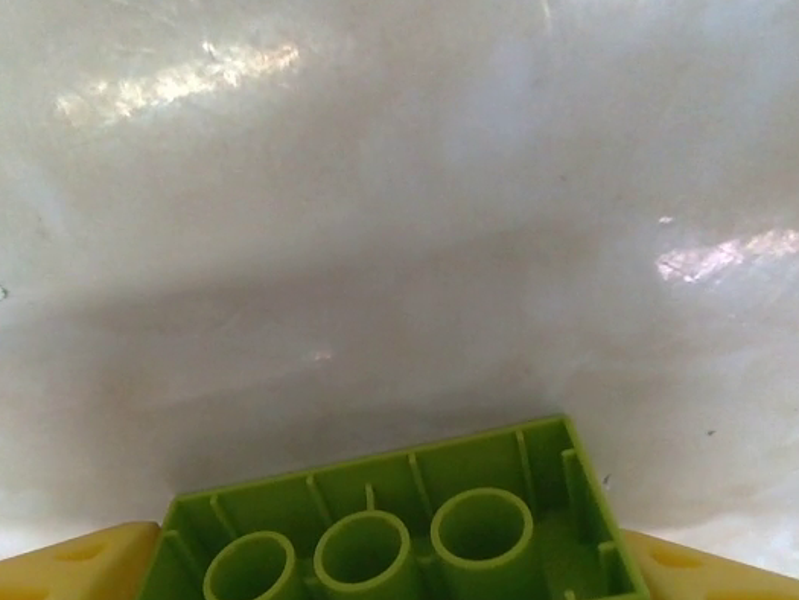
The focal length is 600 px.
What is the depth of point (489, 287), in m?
0.08
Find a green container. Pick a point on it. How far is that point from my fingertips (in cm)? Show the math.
Where the fingertips would meet: pixel (377, 557), depth ≈ 9.4 cm
Green container: pixel (451, 568), depth ≈ 7.5 cm
Forward = object depth - fingertip depth = 7.5 - 9.4 = -1.9 cm
Right of the fingertips ≈ 0.9 cm
Down from the fingertips ≈ -0.5 cm
Distance = sqrt(forward^2 + right^2 + down^2) = sqrt((-1.9)^2 + 0.9^2 + (-0.5)^2) = 2.2 cm
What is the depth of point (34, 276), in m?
0.08
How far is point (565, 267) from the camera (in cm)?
7.6
